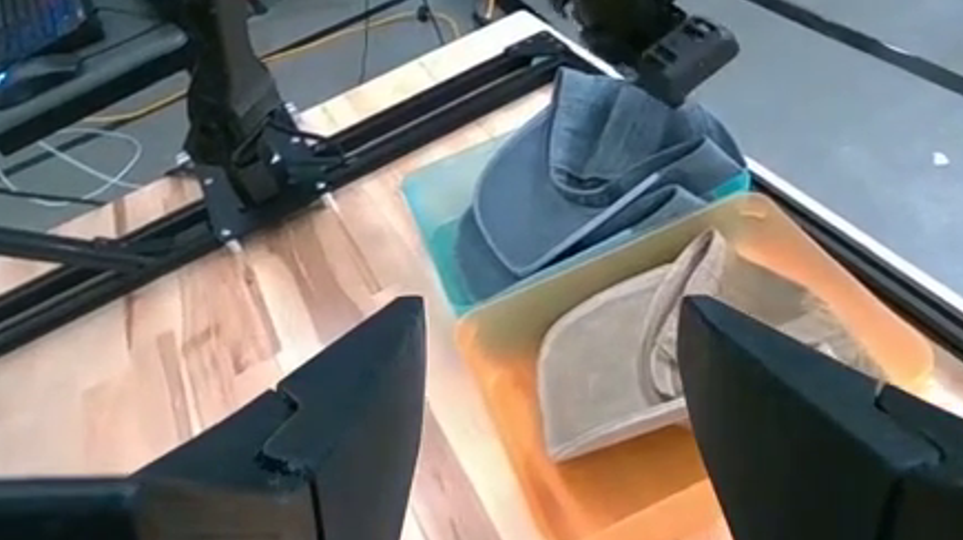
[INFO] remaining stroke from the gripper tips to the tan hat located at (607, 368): 34.6 centimetres.
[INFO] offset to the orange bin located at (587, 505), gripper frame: 4.9 centimetres to the right, 29.3 centimetres down, 26.9 centimetres forward.
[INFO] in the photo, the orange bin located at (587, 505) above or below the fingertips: Below.
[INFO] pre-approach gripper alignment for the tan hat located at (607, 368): 6.9 centimetres to the right, 24.0 centimetres down.
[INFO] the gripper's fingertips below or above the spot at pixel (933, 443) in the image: Above.
